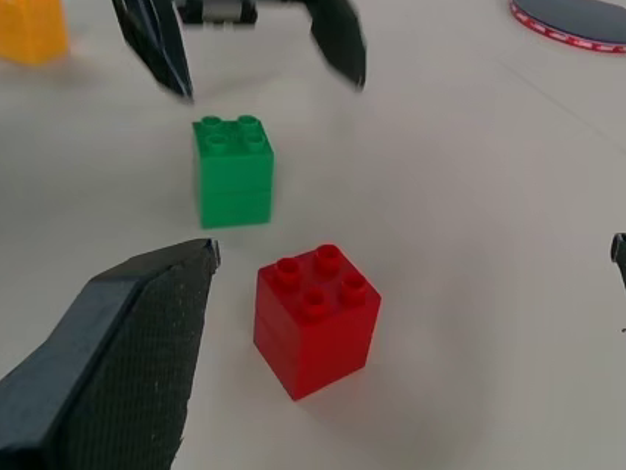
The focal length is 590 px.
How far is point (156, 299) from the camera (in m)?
0.075
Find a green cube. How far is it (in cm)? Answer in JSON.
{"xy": [233, 170], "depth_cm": 24.5}
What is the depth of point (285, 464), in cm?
18.0
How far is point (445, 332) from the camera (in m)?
0.235
